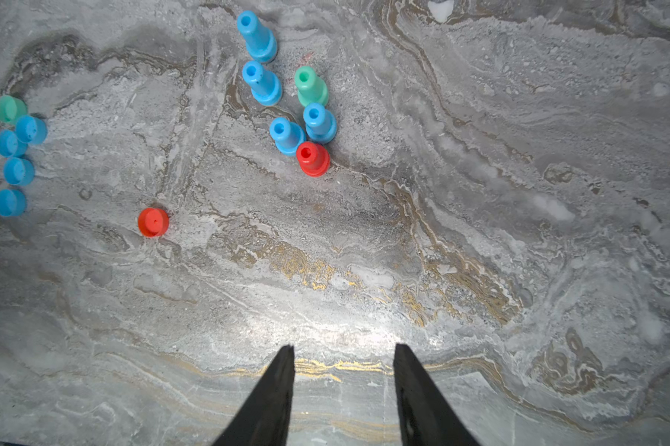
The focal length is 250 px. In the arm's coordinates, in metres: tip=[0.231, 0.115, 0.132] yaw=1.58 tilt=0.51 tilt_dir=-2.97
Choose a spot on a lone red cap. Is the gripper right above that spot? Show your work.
Lone red cap: pixel (153, 222)
Going straight down, the gripper lands at: (361, 285)
Error right in the picture ≈ -0.200 m
Error up in the picture ≈ 0.050 m
Picture right, in the arm's axes = (cos(yaw), sin(yaw)) = (cos(1.58), sin(1.58)) = (-0.009, 1.000)
Picture up, in the arm's axes = (-sin(yaw), cos(yaw)) = (-1.000, -0.009)
Move = error right * picture right + error up * picture up = -0.200 * (-0.009, 1.000) + 0.050 * (-1.000, -0.009) = (-0.048, -0.200) m
Goal = tip + move = (0.231, 0.115) + (-0.048, -0.200) = (0.183, -0.085) m
Length of the move = sqrt((-0.048)^2 + (-0.200)^2) = 0.206 m
Lined up (within 0.02 m)? 0.206 >= 0.02, so no
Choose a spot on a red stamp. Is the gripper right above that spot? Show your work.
Red stamp: pixel (314, 159)
Going straight down, the gripper lands at: (361, 285)
Error right in the picture ≈ -0.035 m
Error up in the picture ≈ 0.095 m
Picture right, in the arm's axes = (cos(yaw), sin(yaw)) = (cos(1.58), sin(1.58)) = (-0.009, 1.000)
Picture up, in the arm's axes = (-sin(yaw), cos(yaw)) = (-1.000, -0.009)
Move = error right * picture right + error up * picture up = -0.035 * (-0.009, 1.000) + 0.095 * (-1.000, -0.009) = (-0.095, -0.036) m
Goal = tip + move = (0.231, 0.115) + (-0.095, -0.036) = (0.136, 0.079) m
Length of the move = sqrt((-0.095)^2 + (-0.036)^2) = 0.102 m
Lined up (within 0.02 m)? 0.102 >= 0.02, so no
